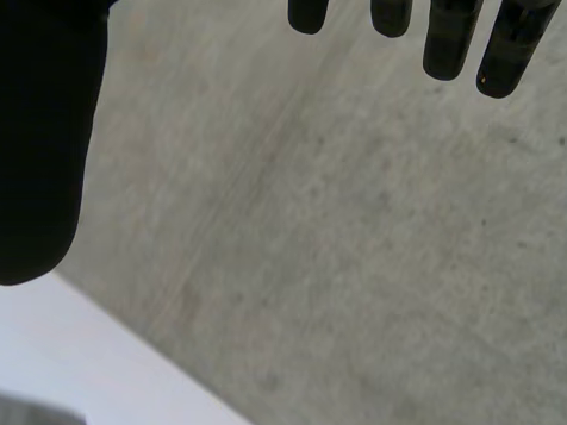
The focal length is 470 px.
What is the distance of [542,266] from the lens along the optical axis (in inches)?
24.96

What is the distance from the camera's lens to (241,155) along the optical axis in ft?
2.451

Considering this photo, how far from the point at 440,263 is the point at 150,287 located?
45.9 centimetres

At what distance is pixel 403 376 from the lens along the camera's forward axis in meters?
0.675

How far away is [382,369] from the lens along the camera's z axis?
682 mm

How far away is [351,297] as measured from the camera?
69.7 centimetres

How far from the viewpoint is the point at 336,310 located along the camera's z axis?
0.702 m

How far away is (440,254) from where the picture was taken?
2.193ft

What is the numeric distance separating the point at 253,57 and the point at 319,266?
345 millimetres

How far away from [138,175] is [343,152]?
343 mm

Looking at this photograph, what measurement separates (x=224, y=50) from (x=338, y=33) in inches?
7.30

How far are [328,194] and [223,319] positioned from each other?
0.845 ft

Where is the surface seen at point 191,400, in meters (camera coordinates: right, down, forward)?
(-0.136, 0.278, 0.692)

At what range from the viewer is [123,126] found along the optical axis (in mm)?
800

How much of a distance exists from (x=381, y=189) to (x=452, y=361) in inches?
10.43

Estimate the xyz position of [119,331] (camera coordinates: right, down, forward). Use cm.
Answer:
(-26.3, 19.1, 75.6)

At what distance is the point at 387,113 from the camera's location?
0.694 metres

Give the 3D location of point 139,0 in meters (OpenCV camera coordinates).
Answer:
(-0.244, -0.361, 0.800)
